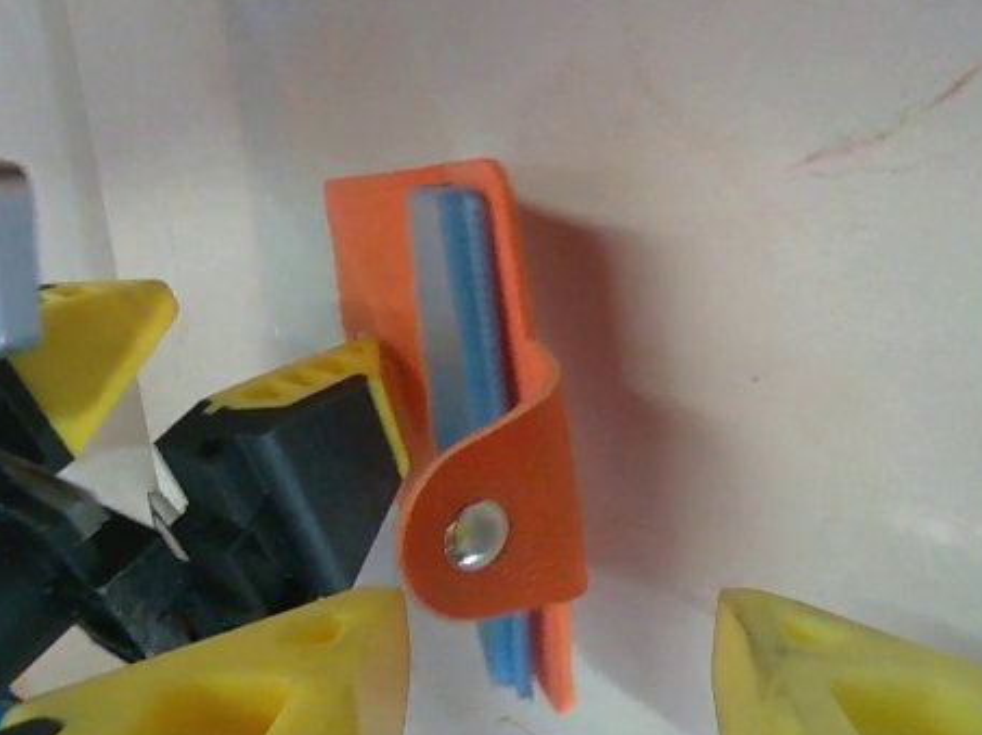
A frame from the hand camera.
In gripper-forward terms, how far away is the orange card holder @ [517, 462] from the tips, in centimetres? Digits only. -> 3.6
